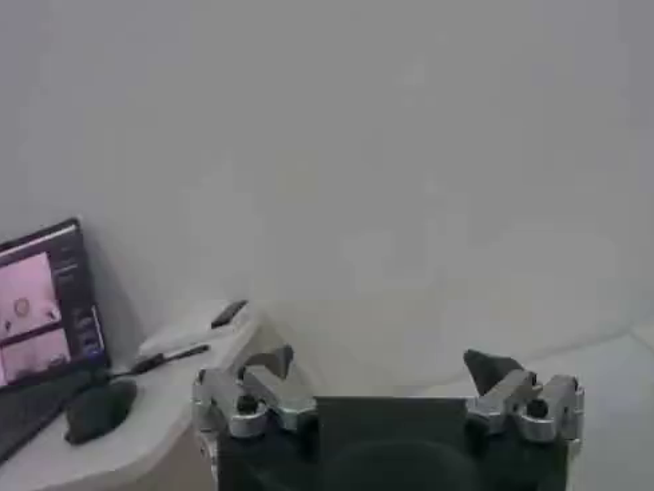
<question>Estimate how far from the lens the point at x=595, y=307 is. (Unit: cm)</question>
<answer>About 63.0 cm.</answer>
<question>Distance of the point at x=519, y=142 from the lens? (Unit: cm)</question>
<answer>About 60.7 cm.</answer>
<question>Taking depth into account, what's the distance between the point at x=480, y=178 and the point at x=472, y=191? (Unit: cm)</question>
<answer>About 2.2 cm.</answer>
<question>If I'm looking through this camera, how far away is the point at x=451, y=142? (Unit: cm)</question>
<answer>About 62.8 cm.</answer>
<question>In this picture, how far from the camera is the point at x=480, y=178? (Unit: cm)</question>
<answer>About 63.0 cm.</answer>
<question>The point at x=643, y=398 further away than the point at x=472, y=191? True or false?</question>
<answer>False.</answer>
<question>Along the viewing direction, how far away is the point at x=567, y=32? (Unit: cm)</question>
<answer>About 56.4 cm.</answer>
